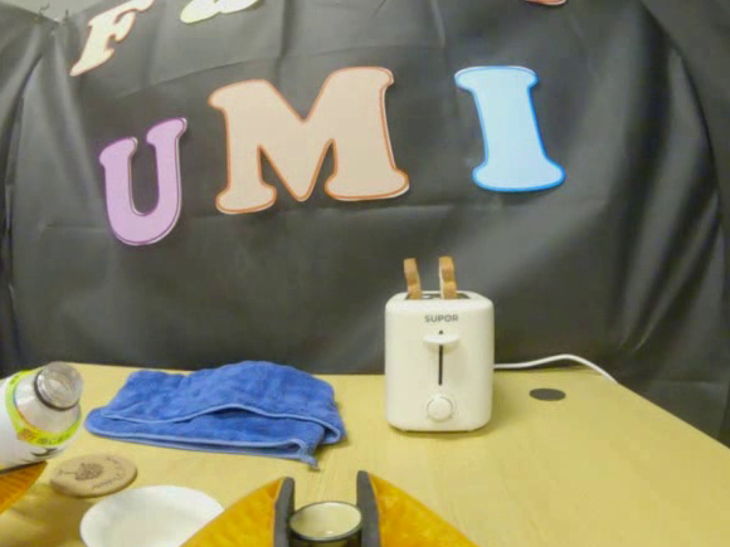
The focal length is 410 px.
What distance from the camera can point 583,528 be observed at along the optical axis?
0.689 feet

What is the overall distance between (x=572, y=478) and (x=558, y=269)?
1.450ft

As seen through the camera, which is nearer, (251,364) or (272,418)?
(272,418)

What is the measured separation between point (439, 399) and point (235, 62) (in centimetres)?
89.8

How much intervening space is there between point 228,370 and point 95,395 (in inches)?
11.24

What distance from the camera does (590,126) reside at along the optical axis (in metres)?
0.624

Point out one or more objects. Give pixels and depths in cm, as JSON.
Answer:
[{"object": "toaster", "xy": [439, 361], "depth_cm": 42.2}, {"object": "lid", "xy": [326, 523], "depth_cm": 10.2}]

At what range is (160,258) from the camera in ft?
2.654

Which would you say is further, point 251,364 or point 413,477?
point 251,364

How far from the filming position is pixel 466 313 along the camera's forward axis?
1.384 ft

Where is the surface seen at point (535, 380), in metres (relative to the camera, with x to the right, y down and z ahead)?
(0.293, 0.196, 0.616)

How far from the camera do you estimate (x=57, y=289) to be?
845 mm

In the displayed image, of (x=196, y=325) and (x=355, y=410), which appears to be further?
(x=196, y=325)

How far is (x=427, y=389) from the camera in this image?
1.395 feet

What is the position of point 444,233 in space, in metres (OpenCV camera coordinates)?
(0.147, -0.085, 0.724)

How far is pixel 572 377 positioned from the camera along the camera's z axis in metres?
0.611

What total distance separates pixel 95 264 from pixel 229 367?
59.5cm

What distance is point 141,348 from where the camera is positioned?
2.656 feet
